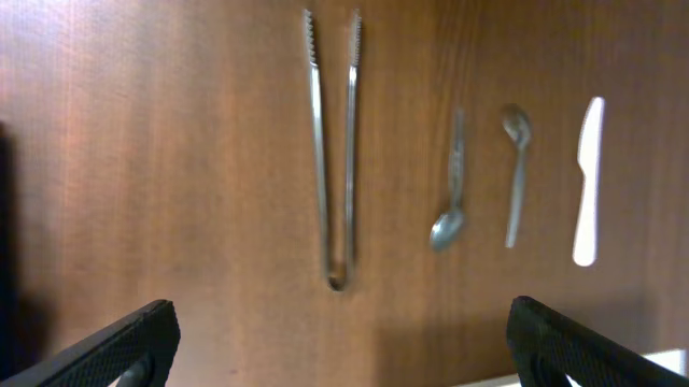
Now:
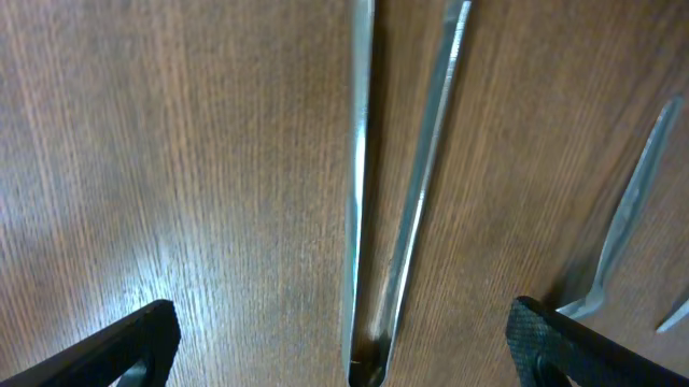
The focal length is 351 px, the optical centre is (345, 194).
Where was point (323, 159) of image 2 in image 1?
[300, 145]
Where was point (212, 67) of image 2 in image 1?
[245, 102]
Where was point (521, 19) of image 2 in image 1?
[381, 78]
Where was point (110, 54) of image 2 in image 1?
[198, 97]
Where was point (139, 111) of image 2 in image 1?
[208, 123]
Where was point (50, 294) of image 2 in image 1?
[136, 240]
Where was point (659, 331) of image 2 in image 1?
[508, 247]
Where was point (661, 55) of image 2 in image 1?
[445, 91]
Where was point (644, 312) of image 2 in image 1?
[495, 233]
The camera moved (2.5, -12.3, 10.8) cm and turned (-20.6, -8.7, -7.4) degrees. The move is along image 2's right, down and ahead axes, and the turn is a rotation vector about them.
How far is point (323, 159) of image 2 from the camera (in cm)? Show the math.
In image 1: (300, 145)
Lens distortion: small
With the camera's turn undone = (300, 145) rotated by (20.6, 8.7, 7.4) degrees = (368, 1)
Disparity in y = 1 − 159 = -158 px
Pixels from centre = 1 − 194 = -193 px
Depth = (focal length × move down − pixels from centre × move ahead) / disparity = (351 × (-12.3) − (-193) × 10.8) / (-158) = (-4317.3 − (-2084.4)) / (-158) = -2232.9 / (-158) = 14.1 cm
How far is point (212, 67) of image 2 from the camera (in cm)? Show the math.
In image 1: (245, 102)
Lens distortion: small
With the camera's turn undone = (245, 102) rotated by (20.6, 8.7, 7.4) degrees = (311, -60)
Disparity in y = -60 − 67 = -127 px
Pixels from centre = -60 − 194 = -254 px
Depth = (focal length × move down − pixels from centre × move ahead) / disparity = (351 × (-12.3) − (-254) × 10.8) / (-127) = (-4317.3 − (-2743.2)) / (-127) = -1574.1 / (-127) = 12.4 cm
